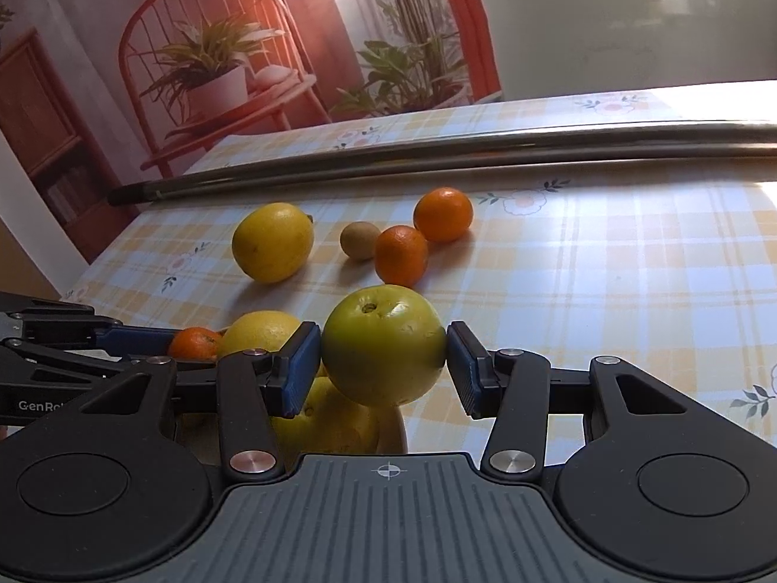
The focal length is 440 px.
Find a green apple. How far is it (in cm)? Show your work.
Position in the image: (382, 337)
Edges: (383, 285), (383, 407)
Size in pixels = 407 - 285 = 122 px
Actual size ≈ 4.0 cm
Distance = focal length * actual size / size in pixels = 440 * 4.0 / 122 = 14.4 cm
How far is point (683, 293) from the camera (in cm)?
19.5
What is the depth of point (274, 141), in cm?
59.7
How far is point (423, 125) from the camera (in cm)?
47.0
